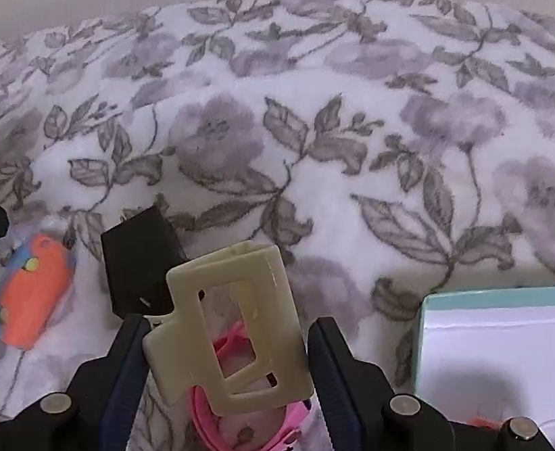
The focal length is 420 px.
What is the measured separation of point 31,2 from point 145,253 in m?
0.464

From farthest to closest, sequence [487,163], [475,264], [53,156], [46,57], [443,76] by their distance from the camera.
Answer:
[46,57]
[53,156]
[443,76]
[487,163]
[475,264]

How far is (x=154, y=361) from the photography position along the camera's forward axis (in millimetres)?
111

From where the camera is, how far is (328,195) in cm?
23.0

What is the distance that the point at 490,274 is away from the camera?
19.1 cm

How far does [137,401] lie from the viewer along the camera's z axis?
98mm

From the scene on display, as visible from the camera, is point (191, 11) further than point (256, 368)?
Yes

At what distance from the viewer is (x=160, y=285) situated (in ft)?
0.618

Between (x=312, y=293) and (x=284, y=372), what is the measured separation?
0.084 m

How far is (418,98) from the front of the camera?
0.835ft

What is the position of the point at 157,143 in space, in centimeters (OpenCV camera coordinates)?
(-7.9, -5.5, 26.5)

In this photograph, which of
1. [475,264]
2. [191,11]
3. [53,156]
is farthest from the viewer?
[191,11]

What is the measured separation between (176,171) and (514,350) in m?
0.219

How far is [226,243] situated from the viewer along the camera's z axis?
226 millimetres

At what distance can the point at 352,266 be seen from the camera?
207 millimetres

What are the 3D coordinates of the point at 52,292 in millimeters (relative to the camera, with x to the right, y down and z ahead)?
(-128, 40, 212)

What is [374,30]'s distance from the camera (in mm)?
299

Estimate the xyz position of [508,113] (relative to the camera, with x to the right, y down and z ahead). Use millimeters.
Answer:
(154, -71, 237)

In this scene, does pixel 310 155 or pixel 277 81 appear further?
pixel 277 81

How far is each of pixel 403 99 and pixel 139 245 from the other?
0.187 m

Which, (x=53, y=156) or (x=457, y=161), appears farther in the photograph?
(x=53, y=156)

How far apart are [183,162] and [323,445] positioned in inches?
7.22

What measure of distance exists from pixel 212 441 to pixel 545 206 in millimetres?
211
